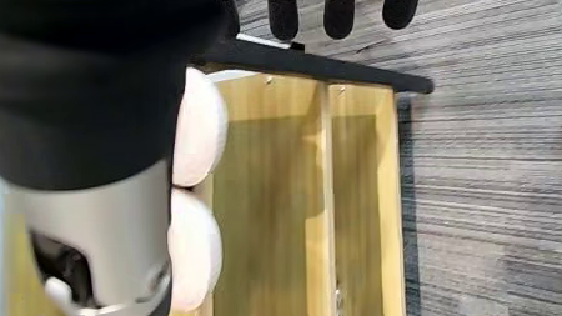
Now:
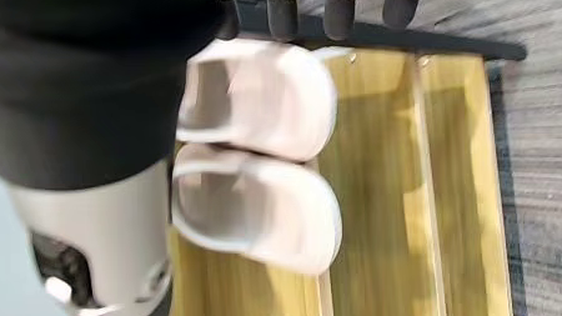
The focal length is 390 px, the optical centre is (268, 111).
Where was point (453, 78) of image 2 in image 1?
[366, 106]
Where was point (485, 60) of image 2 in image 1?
[395, 91]
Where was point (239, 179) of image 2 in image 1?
hidden
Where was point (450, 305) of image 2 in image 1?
out of view
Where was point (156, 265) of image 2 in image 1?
on the gripper
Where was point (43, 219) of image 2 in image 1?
on the gripper
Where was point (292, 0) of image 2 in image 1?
on the gripper
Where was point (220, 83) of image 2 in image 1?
hidden
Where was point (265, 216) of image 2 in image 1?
hidden
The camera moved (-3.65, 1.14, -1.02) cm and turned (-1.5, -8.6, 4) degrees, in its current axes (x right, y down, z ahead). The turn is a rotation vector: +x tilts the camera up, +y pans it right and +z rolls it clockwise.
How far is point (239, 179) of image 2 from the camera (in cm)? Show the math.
Same point in image 1: hidden, so can't triangulate
Depth ≈ 36.4 cm
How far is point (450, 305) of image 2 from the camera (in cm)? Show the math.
Same point in image 1: out of view, so can't triangulate
Depth ≈ 58.2 cm
